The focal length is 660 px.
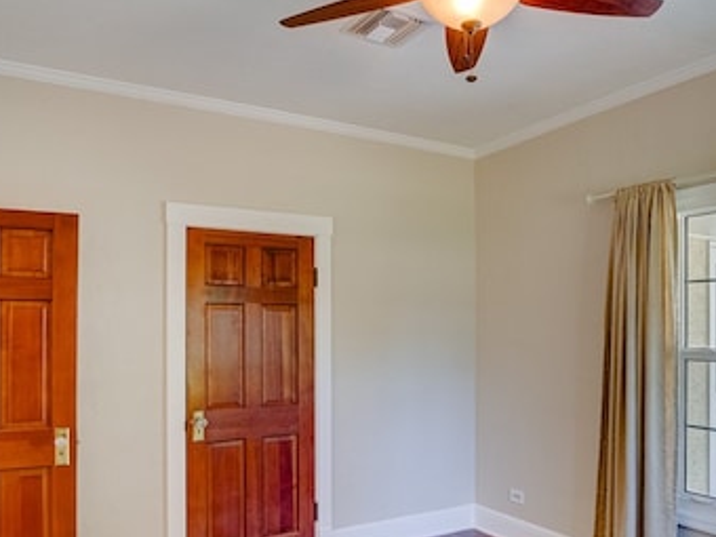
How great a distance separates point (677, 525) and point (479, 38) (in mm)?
2558

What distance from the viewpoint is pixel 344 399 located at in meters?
4.29

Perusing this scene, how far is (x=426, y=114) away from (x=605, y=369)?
1.88m

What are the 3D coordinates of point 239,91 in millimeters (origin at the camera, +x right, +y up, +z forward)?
(-653, 978, 3878)

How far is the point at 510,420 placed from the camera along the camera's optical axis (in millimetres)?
4424

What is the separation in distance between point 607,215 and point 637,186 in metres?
0.34

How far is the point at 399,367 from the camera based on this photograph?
4505 millimetres

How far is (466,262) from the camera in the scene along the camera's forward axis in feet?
15.9

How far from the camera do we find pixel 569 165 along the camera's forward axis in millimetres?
4087

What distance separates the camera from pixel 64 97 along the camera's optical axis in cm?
370

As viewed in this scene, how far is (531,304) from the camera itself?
4.32m

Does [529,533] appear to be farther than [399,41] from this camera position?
Yes

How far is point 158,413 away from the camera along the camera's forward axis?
12.3 feet

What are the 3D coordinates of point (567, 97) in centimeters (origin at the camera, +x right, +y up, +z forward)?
(121, 97, 382)

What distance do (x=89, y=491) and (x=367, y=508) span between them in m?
1.72

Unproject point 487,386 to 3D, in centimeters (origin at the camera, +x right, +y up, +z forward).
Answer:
(94, -86, 466)

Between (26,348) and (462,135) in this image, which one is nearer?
(26,348)

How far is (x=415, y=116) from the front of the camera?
422 cm

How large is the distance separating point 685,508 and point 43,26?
3827 millimetres

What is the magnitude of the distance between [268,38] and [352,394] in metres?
2.23

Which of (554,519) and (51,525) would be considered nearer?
(51,525)
